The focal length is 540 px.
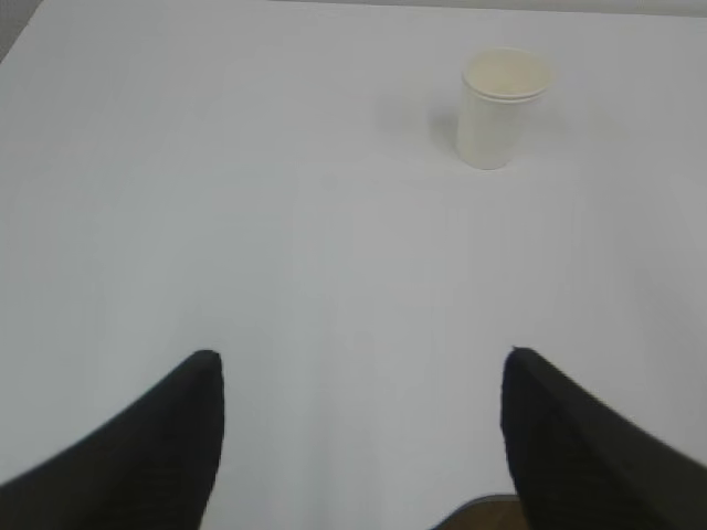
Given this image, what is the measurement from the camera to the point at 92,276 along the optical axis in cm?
40.5

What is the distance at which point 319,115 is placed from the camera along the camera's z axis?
0.530 m

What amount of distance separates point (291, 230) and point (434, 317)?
135 mm

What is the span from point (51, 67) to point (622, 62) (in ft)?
1.979

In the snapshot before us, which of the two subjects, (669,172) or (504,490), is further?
(669,172)

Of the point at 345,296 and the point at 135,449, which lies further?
the point at 345,296

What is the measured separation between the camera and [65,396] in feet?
1.144

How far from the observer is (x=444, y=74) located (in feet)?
1.899

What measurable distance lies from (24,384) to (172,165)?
21.1 cm

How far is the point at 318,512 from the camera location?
31.4 cm

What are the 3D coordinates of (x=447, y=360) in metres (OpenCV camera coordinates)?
(0.065, 0.079, 0.377)

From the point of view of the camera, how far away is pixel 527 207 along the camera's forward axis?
0.469m

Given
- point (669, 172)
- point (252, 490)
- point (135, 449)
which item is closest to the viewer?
point (135, 449)

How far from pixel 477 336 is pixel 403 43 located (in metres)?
0.367

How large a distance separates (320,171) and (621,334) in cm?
27.2

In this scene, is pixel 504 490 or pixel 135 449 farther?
pixel 504 490

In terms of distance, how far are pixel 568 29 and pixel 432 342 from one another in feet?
1.495

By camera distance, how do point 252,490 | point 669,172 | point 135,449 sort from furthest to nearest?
point 669,172
point 252,490
point 135,449

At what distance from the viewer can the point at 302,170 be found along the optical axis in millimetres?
483

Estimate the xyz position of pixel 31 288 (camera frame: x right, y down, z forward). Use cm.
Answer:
(-23.3, 3.0, 39.6)

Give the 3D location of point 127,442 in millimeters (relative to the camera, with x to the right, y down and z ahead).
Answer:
(-32, 28, 78)

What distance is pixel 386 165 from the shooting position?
1.620ft

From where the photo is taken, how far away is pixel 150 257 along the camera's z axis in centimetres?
41.8
